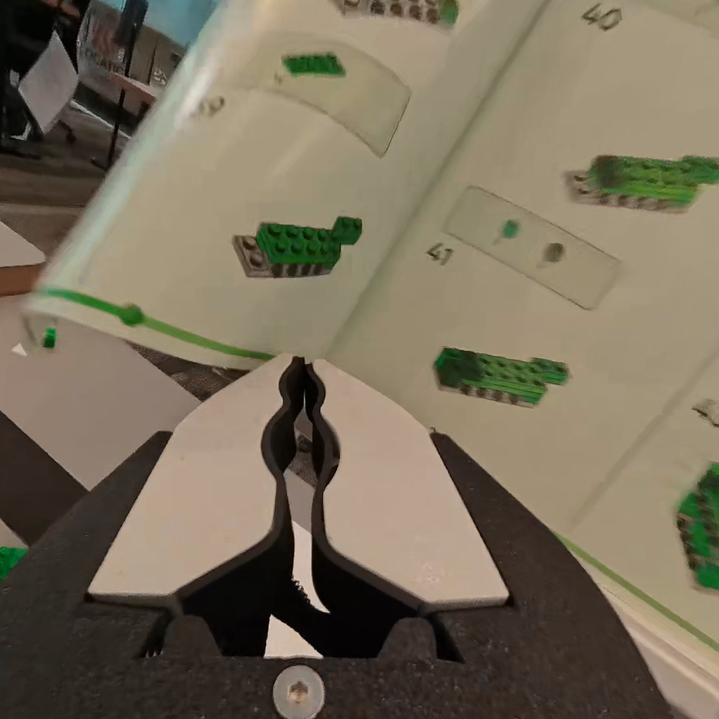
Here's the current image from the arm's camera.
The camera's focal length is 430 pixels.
**Find the distance between the spot at pixel (684, 446) and the camera. Give it in m. Round it. Number only.**
0.15

**distance from camera to the spot at pixel (713, 287) (m)? Round it. Number only.**
0.15

**How far does the camera sit from the spot at pixel (681, 131) (m)? Round it. Number only.**
0.15

**please estimate depth for the spot at pixel (415, 607)
Give it in m. Round it. Number only.**
0.06

**Would the spot at pixel (323, 85) be more than 0.22 m from the camera in this shot?**
no

**Say the depth of the spot at pixel (636, 601). Give it in m. Round it. Number only.**
0.15

**Would you say the spot at pixel (713, 50) lies more than 0.3 m from where the camera is?**
no

